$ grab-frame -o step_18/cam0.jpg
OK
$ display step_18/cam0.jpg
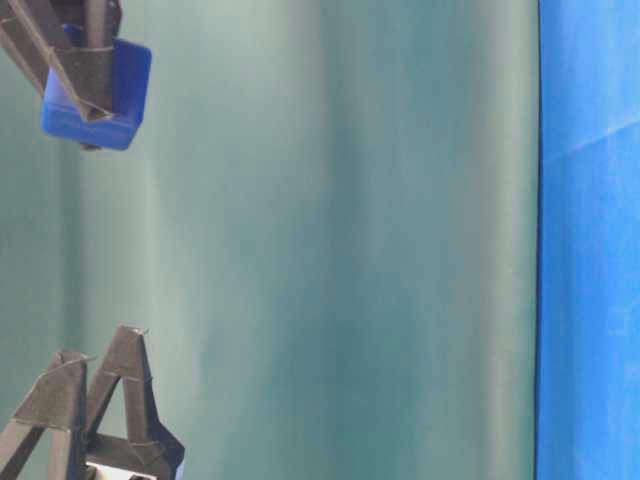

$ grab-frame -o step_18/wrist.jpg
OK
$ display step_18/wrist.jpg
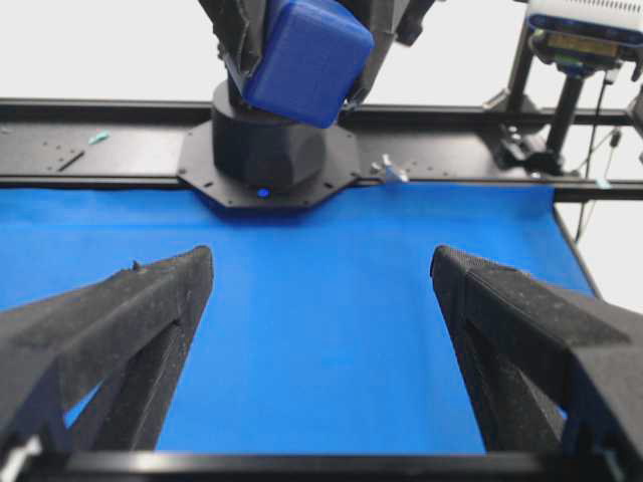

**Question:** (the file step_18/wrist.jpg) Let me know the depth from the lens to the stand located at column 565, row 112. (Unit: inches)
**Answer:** about 29.8 inches

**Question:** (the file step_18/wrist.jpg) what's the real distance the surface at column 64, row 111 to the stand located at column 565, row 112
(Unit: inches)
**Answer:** about 24.3 inches

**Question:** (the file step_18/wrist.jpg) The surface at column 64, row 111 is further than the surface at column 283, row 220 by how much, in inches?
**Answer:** about 5.5 inches

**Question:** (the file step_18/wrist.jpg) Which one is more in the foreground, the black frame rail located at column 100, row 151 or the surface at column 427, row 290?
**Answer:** the surface at column 427, row 290

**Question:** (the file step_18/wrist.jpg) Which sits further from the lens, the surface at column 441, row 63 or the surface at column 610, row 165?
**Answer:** the surface at column 441, row 63

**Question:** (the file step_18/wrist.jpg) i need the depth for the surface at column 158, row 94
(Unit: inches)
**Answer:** about 35.9 inches

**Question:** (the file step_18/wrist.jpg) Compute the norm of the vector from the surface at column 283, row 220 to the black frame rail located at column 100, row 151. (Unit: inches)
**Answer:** about 10.0 inches

